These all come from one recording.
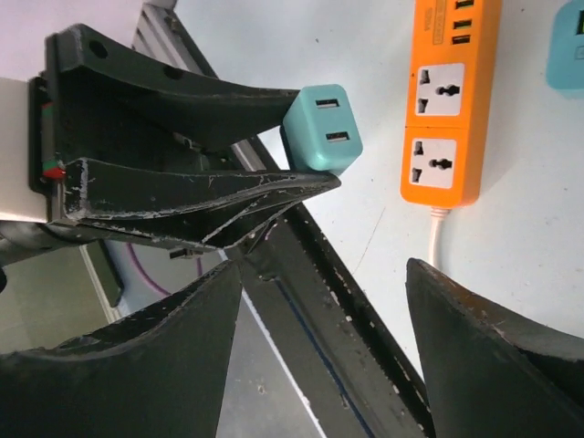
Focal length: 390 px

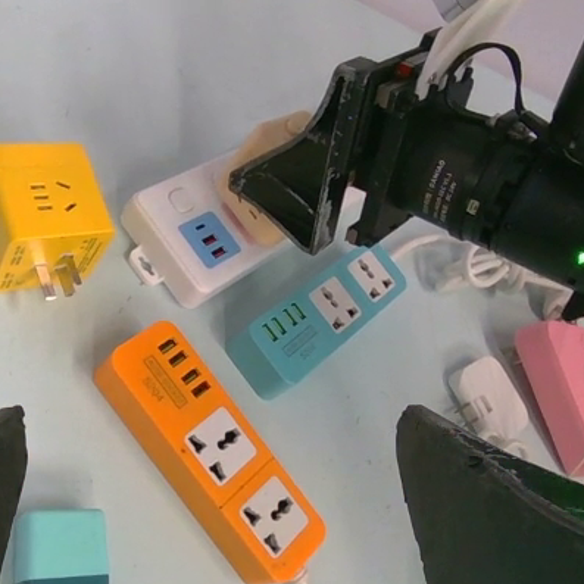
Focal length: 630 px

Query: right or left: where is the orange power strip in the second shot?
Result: Left.
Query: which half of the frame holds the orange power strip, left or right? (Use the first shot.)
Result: Right.
